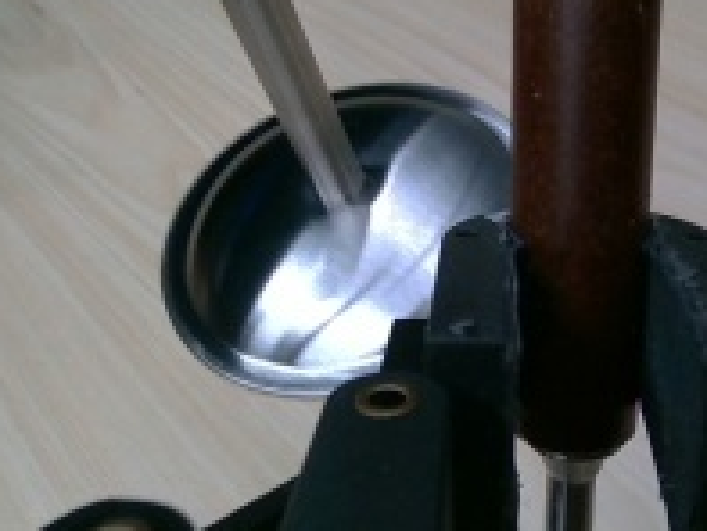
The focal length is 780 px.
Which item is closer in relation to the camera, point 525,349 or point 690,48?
point 525,349

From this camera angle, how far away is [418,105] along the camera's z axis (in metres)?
0.327

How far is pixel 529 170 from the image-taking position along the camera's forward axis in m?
0.079

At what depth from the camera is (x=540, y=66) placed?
7.5cm

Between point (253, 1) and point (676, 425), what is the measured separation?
18.3 centimetres

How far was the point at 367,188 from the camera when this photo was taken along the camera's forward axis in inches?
12.11

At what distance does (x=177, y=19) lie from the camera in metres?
0.417

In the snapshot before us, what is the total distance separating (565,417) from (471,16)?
30.4 centimetres

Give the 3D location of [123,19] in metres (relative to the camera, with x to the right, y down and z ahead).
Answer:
(-0.118, -0.130, 0.429)

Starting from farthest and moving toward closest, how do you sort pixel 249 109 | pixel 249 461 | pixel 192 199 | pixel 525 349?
1. pixel 249 109
2. pixel 192 199
3. pixel 249 461
4. pixel 525 349

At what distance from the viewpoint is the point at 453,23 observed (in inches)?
14.06

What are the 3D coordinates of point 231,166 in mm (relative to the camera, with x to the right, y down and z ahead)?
(-48, -41, 334)

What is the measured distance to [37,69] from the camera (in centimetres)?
42.0

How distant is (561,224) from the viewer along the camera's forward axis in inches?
3.05

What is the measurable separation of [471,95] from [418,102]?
23 mm

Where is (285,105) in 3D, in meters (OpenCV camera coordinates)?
(-0.020, -0.051, 0.252)

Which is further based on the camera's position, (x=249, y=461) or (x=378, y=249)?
(x=378, y=249)

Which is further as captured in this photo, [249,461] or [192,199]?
[192,199]

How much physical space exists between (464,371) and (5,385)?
272 mm

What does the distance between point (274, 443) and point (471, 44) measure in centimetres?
19.4

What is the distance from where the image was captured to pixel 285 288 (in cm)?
29.3

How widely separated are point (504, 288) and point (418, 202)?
22.5 centimetres

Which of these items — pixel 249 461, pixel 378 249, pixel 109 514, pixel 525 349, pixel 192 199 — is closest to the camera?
pixel 109 514
